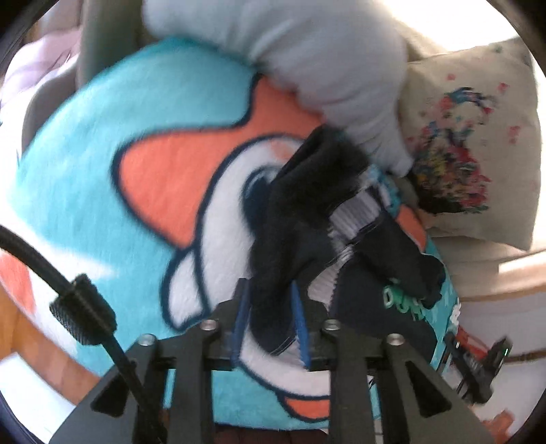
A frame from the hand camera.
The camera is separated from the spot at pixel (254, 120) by 205 millimeters.
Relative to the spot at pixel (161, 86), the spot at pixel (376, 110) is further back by 41 millimeters.
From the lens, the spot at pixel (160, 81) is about 155 millimeters away.
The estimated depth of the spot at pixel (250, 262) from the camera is 171 millimeters.
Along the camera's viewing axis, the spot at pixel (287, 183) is 161 millimeters out.
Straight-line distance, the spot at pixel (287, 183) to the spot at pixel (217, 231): 67 millimeters.
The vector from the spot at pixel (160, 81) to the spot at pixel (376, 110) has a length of 243 millimeters.
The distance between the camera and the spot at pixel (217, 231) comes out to 164 millimeters.
